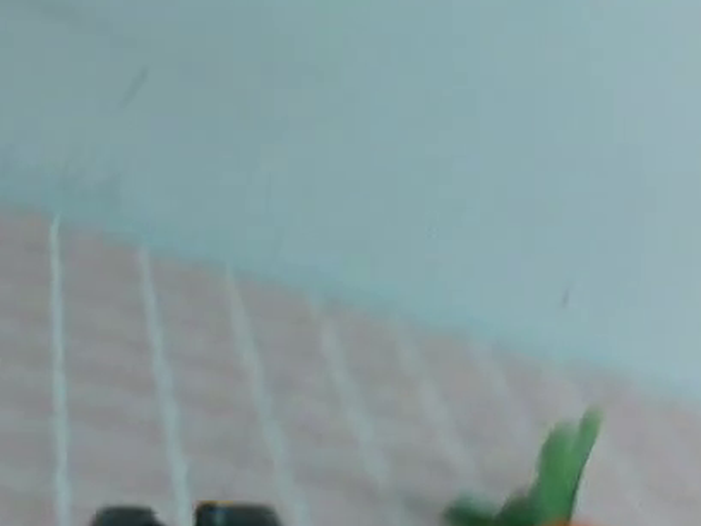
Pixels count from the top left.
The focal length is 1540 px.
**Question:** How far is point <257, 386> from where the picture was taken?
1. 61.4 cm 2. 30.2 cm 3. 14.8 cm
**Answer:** 1.

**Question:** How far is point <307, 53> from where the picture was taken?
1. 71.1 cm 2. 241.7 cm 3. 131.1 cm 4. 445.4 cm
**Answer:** 1.

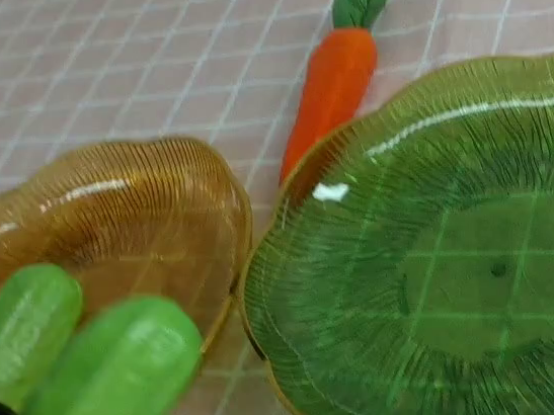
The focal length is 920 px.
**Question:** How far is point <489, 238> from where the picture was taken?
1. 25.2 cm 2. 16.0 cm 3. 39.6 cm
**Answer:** 3.

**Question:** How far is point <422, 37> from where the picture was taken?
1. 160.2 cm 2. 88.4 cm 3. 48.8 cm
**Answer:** 3.

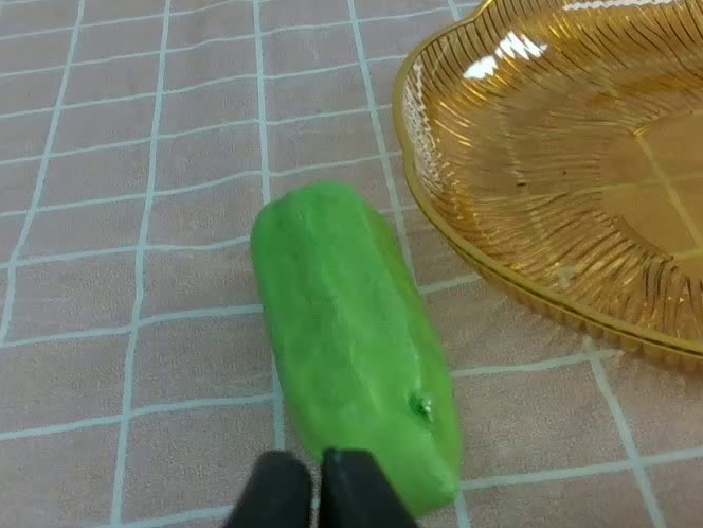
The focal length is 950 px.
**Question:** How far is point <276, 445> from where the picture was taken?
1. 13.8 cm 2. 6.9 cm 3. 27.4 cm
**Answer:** 3.

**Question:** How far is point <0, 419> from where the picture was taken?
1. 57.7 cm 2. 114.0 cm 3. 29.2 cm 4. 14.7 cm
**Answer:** 3.

